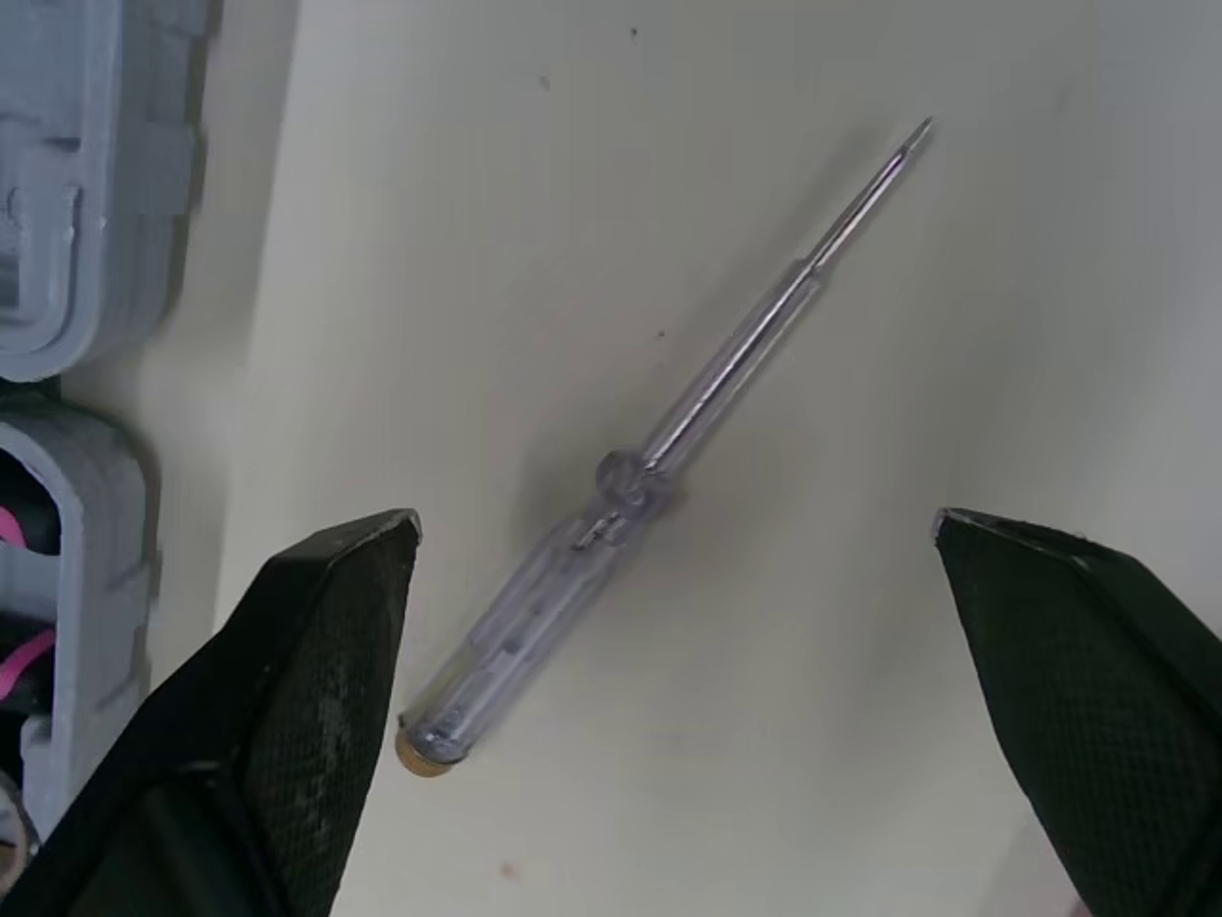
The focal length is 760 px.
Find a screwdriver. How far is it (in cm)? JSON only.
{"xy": [650, 469], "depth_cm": 12.2}
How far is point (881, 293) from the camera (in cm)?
11.0
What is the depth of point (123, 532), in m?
0.12
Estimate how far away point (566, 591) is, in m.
0.13
